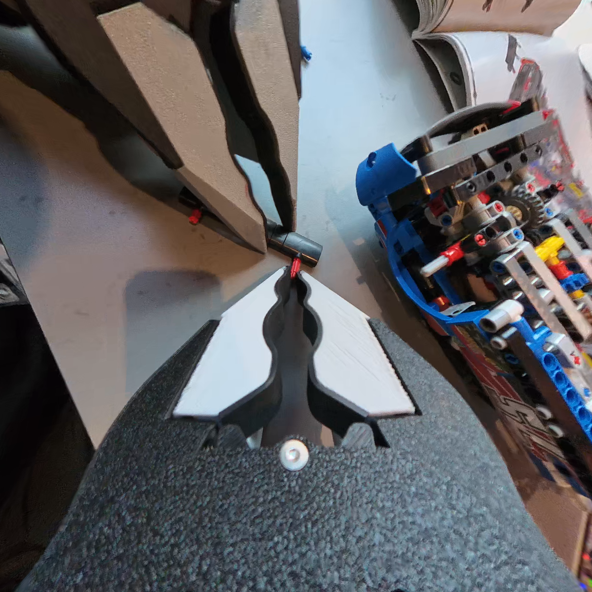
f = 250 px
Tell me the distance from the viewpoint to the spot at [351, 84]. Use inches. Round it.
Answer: 8 in
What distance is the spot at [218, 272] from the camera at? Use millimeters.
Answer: 144 mm
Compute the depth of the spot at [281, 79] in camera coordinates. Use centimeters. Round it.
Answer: 11 cm
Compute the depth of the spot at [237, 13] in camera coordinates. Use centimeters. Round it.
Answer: 9 cm
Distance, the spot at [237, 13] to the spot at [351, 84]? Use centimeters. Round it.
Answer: 15 cm
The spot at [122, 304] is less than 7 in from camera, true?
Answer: Yes
